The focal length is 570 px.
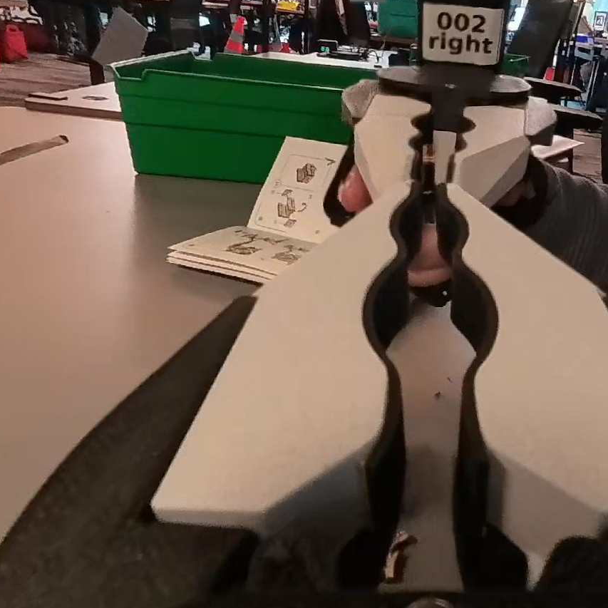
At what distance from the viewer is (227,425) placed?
80 millimetres

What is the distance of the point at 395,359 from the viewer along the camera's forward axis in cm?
31.6

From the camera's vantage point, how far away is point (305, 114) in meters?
0.541

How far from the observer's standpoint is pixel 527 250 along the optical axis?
10.1 cm

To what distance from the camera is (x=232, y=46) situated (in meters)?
3.873

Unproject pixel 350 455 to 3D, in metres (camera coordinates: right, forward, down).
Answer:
(0.006, 0.072, 0.018)

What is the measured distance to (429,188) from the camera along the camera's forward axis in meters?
0.173

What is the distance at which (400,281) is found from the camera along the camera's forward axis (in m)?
0.100

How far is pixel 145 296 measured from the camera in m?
0.379

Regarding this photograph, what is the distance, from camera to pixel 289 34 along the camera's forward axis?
4656mm

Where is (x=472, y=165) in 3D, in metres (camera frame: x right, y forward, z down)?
(0.053, 0.170, -0.044)

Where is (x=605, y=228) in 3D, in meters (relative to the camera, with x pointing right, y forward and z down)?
(0.182, 0.315, -0.046)
